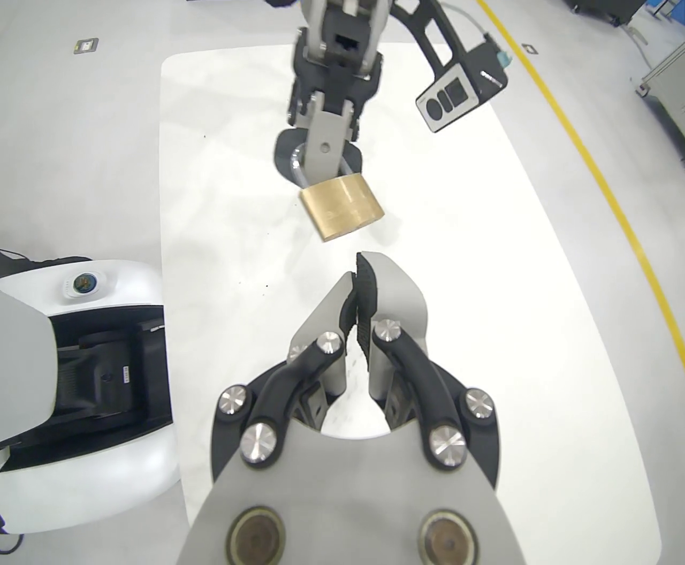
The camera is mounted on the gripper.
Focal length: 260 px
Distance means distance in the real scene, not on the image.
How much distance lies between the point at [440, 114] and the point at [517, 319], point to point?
30 centimeters
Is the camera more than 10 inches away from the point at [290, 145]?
no
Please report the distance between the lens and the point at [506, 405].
32 centimeters
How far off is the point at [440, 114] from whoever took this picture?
21 centimeters
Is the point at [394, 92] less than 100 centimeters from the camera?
yes
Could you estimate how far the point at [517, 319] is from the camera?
36 centimeters
